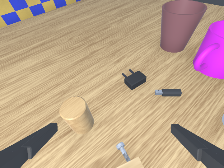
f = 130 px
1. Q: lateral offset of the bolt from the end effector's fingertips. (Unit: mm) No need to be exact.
right 13 mm
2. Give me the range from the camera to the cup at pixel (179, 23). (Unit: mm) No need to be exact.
approx. 251 mm
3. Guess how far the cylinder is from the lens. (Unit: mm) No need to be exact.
approx. 163 mm
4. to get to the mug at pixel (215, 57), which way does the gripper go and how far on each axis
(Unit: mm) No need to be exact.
right 178 mm, then up 78 mm, then forward 114 mm
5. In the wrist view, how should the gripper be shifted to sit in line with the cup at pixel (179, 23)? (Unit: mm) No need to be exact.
right 130 mm, then up 146 mm
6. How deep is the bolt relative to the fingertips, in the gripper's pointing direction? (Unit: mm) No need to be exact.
approx. 45 mm
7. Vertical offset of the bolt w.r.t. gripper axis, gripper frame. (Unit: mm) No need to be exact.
down 53 mm
